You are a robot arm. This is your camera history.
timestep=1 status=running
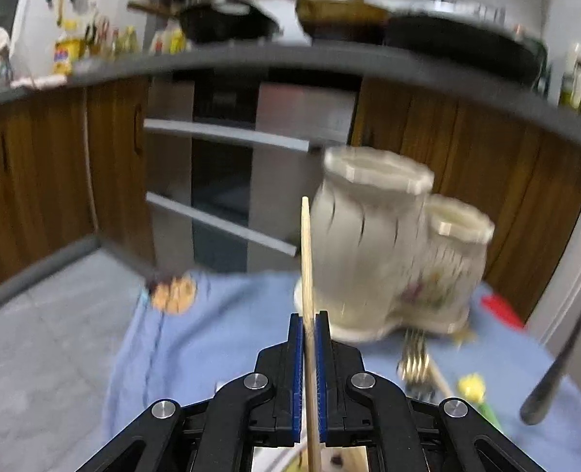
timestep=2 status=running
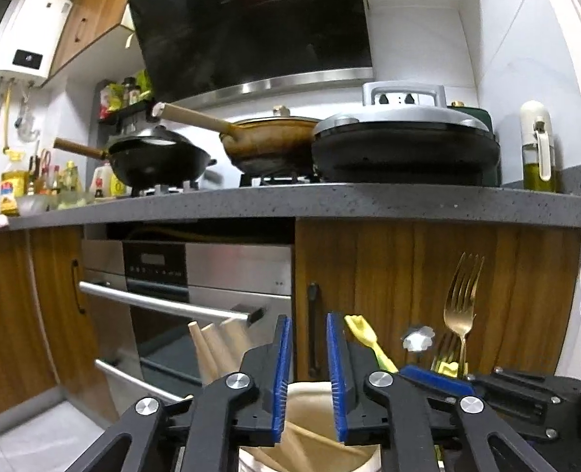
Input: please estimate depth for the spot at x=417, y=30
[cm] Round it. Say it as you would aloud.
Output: eighty-one centimetres
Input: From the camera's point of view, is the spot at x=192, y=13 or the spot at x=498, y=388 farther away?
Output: the spot at x=192, y=13
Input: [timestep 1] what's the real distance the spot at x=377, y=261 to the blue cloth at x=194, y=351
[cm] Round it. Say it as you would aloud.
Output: sixteen centimetres
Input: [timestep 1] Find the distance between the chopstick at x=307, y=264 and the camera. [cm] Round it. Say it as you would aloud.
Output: sixteen centimetres
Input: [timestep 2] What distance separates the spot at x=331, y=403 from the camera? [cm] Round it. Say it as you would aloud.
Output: sixteen centimetres
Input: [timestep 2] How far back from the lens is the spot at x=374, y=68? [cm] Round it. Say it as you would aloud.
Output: eighty-nine centimetres
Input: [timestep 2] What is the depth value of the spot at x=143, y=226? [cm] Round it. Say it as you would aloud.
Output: sixty-one centimetres
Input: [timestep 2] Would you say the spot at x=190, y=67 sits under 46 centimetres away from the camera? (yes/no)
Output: no
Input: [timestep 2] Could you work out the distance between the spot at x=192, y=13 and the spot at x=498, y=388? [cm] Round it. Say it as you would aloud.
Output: one hundred twenty-five centimetres
